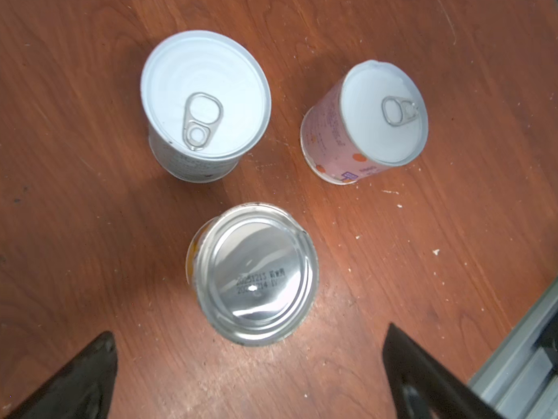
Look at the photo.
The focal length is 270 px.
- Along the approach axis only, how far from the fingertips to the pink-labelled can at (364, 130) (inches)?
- 4.8 in
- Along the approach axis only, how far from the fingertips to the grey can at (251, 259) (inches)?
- 1.8 in
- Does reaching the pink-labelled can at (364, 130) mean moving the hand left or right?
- Right
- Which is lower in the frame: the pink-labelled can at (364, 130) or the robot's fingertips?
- The robot's fingertips
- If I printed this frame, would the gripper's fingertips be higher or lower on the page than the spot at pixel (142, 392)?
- Higher
